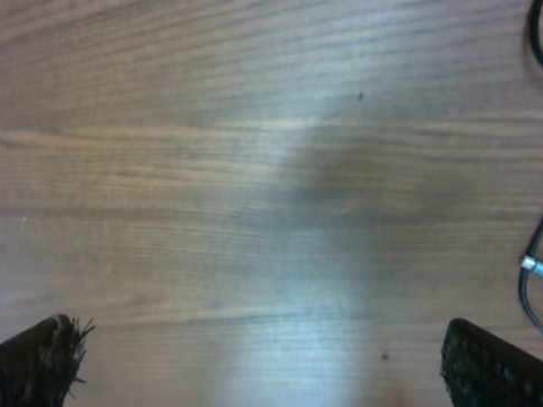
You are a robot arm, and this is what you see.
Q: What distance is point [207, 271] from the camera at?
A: ~330 millimetres
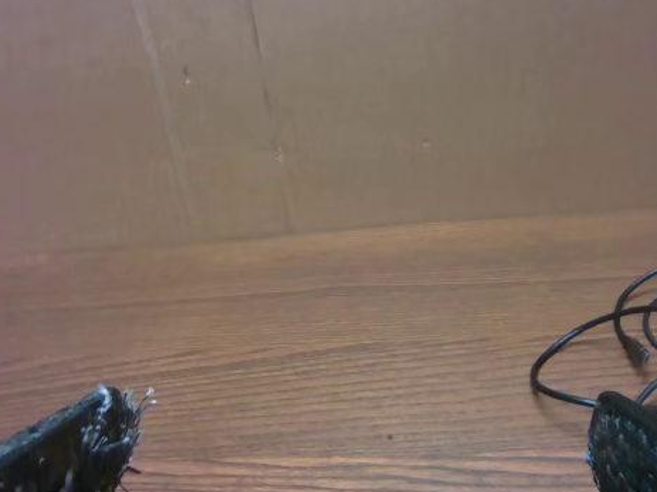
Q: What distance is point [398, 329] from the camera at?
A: ~418 millimetres
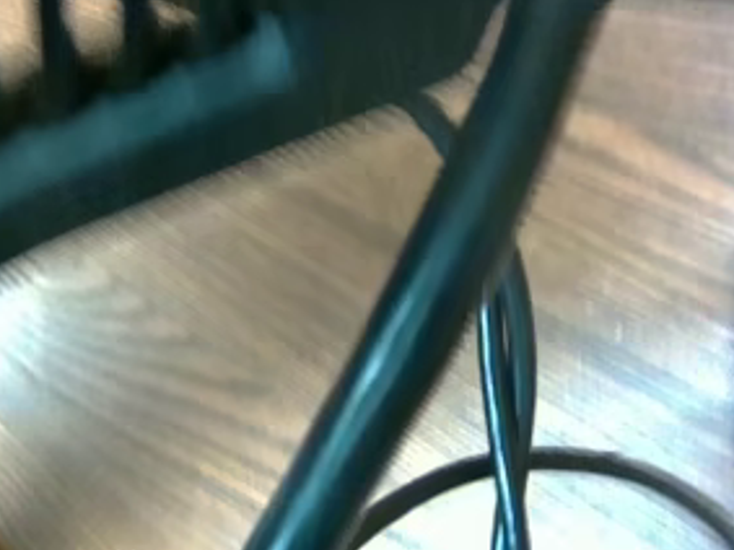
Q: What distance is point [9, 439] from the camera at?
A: ~474 millimetres
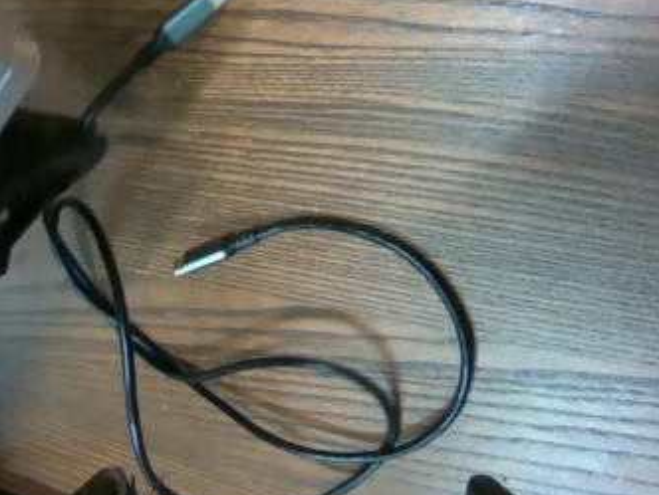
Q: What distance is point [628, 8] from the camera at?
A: ~200 millimetres
